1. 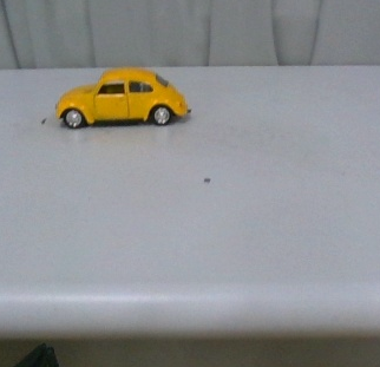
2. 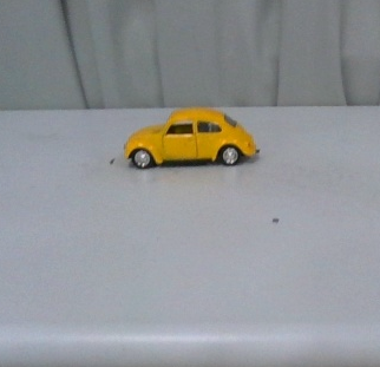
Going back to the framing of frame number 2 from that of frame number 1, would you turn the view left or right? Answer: Left
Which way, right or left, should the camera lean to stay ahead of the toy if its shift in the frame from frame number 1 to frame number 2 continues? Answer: Right
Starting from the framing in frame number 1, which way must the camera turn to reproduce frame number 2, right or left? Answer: Left
